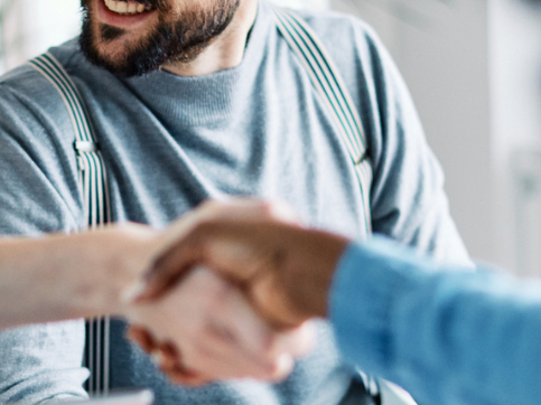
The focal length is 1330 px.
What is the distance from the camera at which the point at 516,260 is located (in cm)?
256

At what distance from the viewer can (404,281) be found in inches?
28.4

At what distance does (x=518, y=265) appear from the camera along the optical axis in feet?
8.40

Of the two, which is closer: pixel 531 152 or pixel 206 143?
pixel 206 143

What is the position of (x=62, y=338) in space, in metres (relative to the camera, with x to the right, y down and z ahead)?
(-0.24, 0.16, 1.52)

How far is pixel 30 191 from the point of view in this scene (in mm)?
1565

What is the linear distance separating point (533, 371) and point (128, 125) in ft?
3.59

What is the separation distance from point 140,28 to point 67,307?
0.81 meters

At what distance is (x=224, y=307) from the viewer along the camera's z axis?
2.85ft

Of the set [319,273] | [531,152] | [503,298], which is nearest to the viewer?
[503,298]

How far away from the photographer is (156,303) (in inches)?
35.3

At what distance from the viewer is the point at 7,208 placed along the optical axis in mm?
1553

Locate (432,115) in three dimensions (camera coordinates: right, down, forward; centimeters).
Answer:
(30, -16, 254)

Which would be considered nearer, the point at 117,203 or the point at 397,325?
the point at 397,325

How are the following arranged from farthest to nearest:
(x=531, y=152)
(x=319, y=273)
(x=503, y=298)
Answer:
(x=531, y=152), (x=319, y=273), (x=503, y=298)

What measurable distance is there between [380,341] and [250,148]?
1.06 meters

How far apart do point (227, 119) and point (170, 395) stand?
1.22 feet

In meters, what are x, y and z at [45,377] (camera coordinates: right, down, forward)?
(-0.25, 0.20, 1.48)

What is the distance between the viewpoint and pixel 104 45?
1.69m

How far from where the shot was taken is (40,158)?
1581 mm

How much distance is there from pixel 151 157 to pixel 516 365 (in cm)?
107

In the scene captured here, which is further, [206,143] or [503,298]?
[206,143]

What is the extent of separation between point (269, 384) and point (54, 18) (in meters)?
3.01
